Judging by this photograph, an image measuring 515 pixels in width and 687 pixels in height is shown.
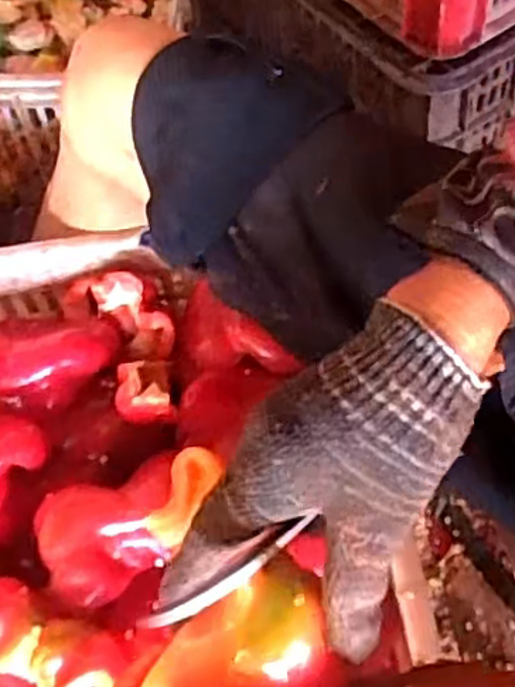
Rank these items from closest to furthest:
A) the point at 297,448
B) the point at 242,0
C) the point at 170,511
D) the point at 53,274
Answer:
the point at 297,448
the point at 170,511
the point at 53,274
the point at 242,0

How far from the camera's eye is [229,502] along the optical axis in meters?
0.331

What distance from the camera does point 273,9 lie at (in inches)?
32.87

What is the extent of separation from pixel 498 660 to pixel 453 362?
1.499ft

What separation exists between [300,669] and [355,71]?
570 millimetres

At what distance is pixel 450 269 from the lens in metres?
0.341

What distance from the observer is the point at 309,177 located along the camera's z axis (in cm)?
45.5

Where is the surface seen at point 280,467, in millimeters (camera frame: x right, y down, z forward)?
(10, 45, 322)

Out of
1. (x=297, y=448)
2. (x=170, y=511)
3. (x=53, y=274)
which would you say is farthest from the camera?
(x=53, y=274)

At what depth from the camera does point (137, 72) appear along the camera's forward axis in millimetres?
480

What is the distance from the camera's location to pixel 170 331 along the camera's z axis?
23.36 inches

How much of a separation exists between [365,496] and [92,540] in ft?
0.741

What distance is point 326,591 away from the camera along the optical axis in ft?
1.072

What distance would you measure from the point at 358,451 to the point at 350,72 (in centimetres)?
53.4

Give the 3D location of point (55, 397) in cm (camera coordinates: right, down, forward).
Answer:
(-13.4, 3.2, 57.6)

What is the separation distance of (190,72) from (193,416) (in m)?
0.226

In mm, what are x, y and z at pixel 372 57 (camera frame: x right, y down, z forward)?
(107, -267, 708)

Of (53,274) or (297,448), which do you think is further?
(53,274)

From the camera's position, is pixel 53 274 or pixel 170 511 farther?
pixel 53 274

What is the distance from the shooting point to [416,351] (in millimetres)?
323

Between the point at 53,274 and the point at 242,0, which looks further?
the point at 242,0

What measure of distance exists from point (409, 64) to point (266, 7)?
230mm

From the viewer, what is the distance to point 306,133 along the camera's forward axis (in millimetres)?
468
